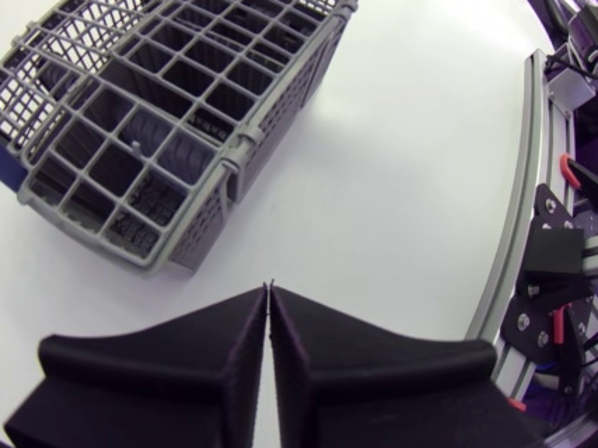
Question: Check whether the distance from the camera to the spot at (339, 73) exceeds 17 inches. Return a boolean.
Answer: false

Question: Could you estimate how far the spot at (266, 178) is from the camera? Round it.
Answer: 24 centimeters, roughly.

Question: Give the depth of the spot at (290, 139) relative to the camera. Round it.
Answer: 25 centimeters or so.

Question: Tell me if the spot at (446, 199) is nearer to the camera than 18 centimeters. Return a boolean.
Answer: false

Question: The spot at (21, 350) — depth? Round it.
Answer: Maybe 17 centimeters.

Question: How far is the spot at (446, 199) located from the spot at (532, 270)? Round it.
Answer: Roughly 10 centimeters.

